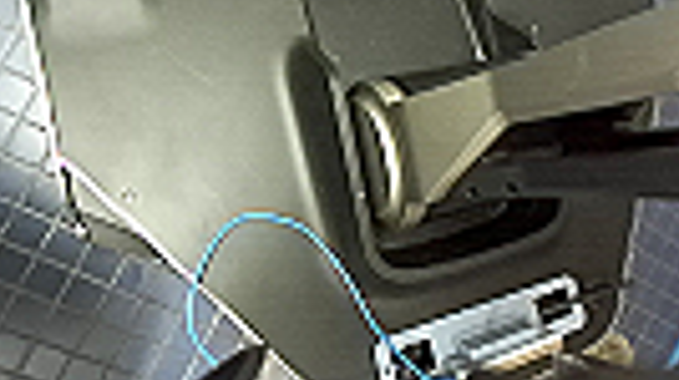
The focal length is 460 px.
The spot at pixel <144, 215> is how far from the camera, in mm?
About 350 mm.

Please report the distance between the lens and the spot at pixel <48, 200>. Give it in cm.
About 60.3 cm.

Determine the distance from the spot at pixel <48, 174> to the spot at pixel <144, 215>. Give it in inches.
About 14.1 in.

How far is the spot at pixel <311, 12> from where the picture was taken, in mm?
About 435 mm.

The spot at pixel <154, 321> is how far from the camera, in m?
About 0.655 m.

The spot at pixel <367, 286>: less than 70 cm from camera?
Yes.

